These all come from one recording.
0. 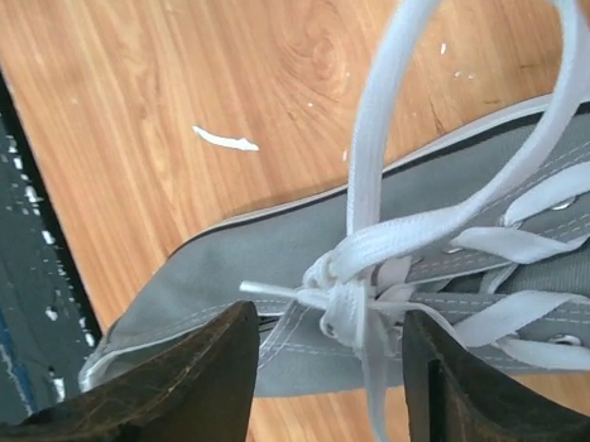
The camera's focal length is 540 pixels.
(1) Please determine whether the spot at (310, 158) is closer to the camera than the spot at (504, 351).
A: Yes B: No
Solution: B
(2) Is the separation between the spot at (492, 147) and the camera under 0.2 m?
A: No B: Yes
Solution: B
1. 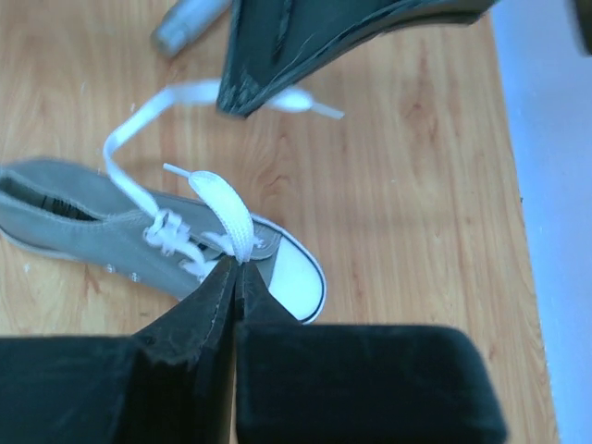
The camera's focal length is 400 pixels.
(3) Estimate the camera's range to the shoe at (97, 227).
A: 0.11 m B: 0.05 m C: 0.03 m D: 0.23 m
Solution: D
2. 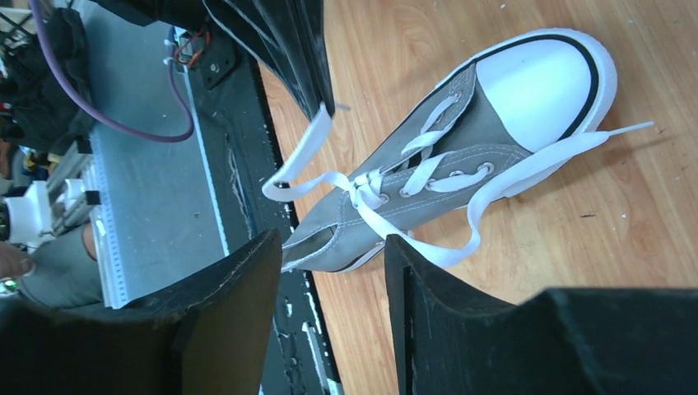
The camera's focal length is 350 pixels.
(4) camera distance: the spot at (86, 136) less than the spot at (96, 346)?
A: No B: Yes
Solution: A
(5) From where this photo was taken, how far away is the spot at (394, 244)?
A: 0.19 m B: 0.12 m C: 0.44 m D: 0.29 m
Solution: B
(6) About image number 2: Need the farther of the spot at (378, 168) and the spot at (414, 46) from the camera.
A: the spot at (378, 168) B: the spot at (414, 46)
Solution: B
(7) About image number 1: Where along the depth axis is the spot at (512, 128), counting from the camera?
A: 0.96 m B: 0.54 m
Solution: B
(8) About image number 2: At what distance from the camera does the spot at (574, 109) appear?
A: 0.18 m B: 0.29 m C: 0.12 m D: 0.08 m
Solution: A
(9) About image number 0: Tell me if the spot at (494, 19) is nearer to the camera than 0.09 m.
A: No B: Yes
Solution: A
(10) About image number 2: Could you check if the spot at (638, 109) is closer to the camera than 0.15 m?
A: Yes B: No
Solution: B
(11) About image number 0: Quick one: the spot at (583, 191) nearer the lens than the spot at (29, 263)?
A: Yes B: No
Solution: A
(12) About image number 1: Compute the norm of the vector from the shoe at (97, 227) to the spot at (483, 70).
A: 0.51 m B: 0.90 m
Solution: A
